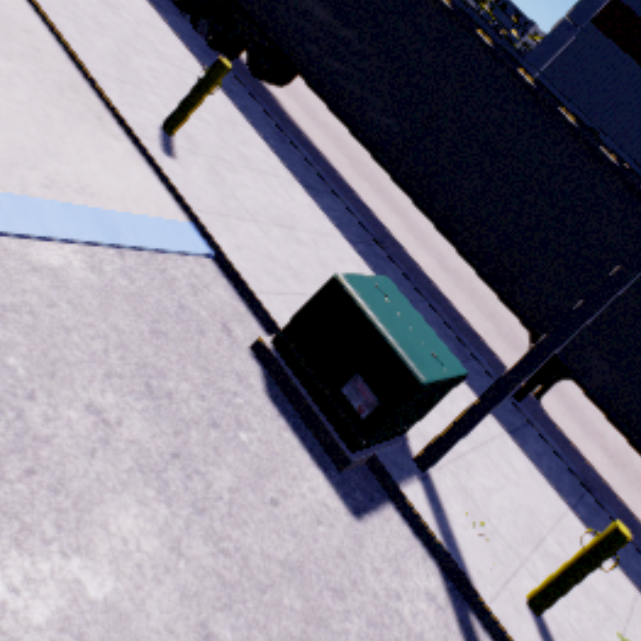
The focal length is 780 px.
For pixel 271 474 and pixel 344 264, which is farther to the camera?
pixel 344 264

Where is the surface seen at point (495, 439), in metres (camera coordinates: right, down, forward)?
(2.36, 1.51, 10.43)

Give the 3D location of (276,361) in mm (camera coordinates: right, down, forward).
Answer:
(-383, 345, 7698)

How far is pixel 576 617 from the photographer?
8.34 m

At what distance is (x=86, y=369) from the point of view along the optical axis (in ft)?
19.4

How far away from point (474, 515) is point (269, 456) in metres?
2.71

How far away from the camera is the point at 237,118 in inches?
500

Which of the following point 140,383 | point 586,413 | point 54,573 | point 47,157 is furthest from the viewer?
point 586,413

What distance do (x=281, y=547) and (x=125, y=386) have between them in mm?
1650

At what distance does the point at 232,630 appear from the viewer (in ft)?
17.0

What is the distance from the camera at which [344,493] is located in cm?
719

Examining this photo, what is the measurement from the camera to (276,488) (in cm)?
653

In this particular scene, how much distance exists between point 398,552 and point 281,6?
10.6m

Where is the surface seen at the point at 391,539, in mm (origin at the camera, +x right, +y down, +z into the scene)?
(663, 1871, 7193)

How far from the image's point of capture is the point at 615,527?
7377mm

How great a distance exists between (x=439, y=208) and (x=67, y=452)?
864cm

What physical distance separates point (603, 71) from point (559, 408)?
21.6 metres

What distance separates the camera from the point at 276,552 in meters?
5.99

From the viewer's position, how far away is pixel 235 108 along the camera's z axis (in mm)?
13006

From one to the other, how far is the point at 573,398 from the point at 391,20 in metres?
8.69

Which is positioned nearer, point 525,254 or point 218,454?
point 218,454

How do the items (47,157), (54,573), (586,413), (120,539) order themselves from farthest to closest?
(586,413)
(47,157)
(120,539)
(54,573)

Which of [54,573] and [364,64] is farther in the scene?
[364,64]
